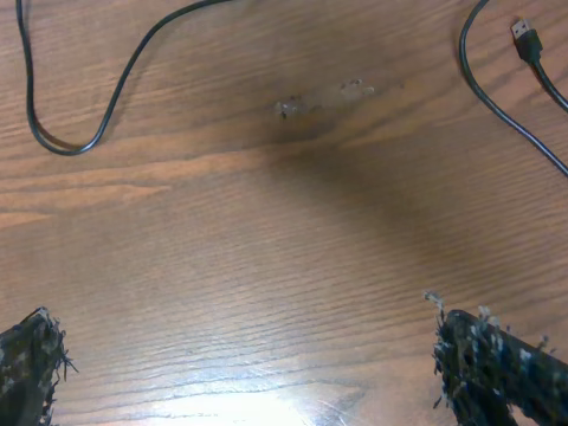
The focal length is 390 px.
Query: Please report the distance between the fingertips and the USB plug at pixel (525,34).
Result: 34.9 centimetres
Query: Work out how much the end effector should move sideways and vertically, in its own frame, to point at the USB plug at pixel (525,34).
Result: right: 22.4 centimetres, up: 7.3 centimetres
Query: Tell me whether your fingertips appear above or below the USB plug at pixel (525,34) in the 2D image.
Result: below
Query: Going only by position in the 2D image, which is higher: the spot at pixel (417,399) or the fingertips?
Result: the fingertips
